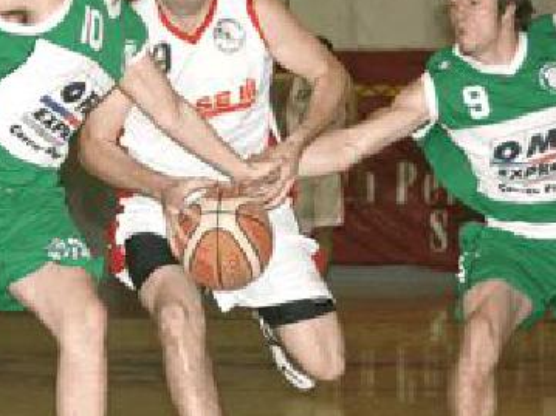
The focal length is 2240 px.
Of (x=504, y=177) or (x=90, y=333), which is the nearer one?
(x=90, y=333)

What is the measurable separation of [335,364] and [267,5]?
50.0 inches

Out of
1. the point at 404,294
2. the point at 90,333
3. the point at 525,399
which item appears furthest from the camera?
the point at 404,294

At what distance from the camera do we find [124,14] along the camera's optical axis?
21.0 ft

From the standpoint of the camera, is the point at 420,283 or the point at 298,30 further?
the point at 420,283

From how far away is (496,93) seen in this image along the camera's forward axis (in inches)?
285

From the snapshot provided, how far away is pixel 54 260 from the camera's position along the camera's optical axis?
639cm

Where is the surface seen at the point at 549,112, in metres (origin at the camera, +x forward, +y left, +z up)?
(7.26, -0.88, 0.31)

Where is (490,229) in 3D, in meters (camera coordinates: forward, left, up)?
(7.48, -0.71, -0.07)

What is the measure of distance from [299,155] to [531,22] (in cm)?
96

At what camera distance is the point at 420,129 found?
739 cm

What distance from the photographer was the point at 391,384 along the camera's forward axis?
1140 centimetres

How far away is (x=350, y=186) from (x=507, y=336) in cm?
1129

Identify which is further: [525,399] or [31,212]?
[525,399]

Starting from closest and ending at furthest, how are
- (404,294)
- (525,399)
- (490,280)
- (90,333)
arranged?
1. (90,333)
2. (490,280)
3. (525,399)
4. (404,294)

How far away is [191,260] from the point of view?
7169mm

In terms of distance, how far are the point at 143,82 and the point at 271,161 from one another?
0.64m

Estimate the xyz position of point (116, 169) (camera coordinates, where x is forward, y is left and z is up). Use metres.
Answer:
(7.15, 0.51, 0.12)

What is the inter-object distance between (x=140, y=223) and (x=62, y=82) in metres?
1.15

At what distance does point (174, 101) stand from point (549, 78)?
1.32 m

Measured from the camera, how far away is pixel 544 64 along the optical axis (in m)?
7.27

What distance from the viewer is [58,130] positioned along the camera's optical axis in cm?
635

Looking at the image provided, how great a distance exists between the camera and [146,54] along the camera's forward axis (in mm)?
6565
